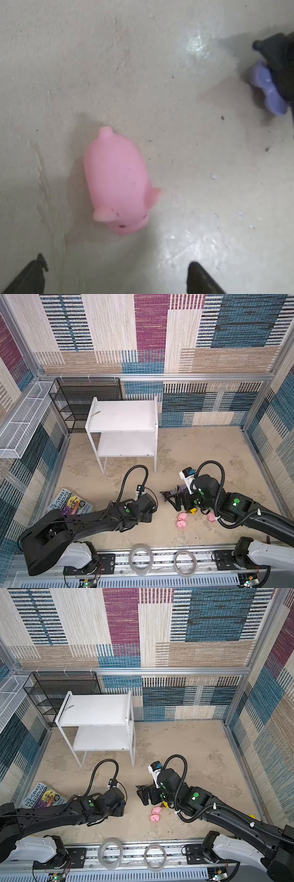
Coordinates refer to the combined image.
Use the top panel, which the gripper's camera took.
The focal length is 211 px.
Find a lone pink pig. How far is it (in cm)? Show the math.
Position in the image: (117, 182)
Edges: (84, 163), (155, 204)
Size in the image = √((155 − 84)² + (204 − 163)²) = 82 px
Physical size ≈ 3.8 cm
Distance from the camera = focal length × physical size / size in the image = 211 × 3.8 / 82 = 9.8 cm
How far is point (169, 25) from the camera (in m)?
0.125
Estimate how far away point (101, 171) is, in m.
0.096
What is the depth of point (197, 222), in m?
0.122
